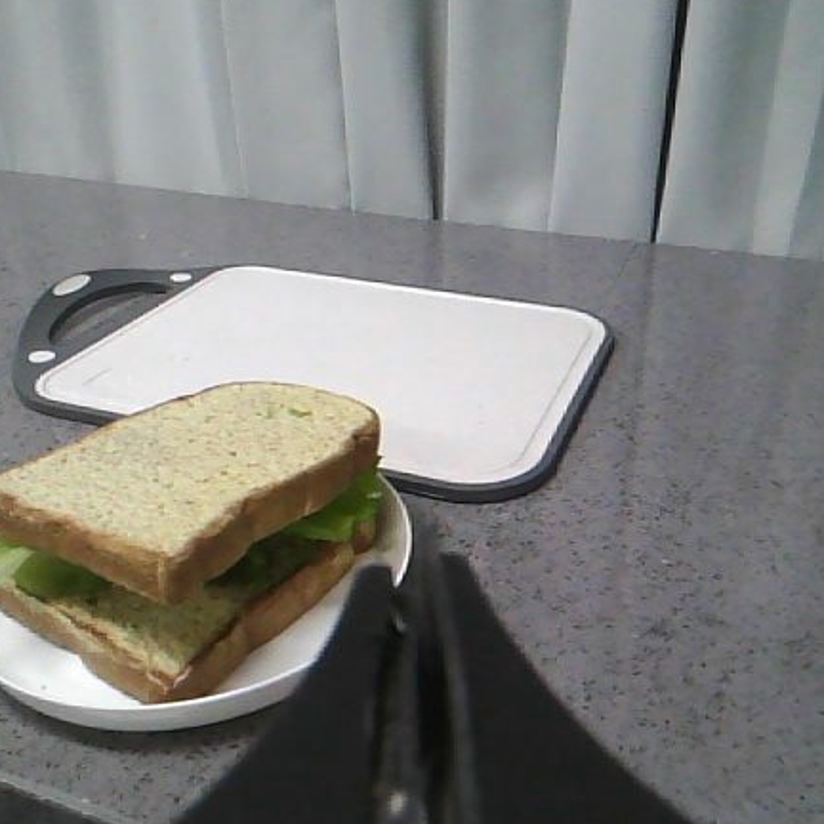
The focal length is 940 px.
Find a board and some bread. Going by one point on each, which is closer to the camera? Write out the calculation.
Board: pixel (348, 350), depth ~ 59.5 cm
Bread: pixel (184, 477), depth ~ 34.9 cm
Comparison: 34.9 < 59.5
Answer: bread
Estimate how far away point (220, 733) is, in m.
0.326
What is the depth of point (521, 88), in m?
0.794
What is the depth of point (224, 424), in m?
0.397
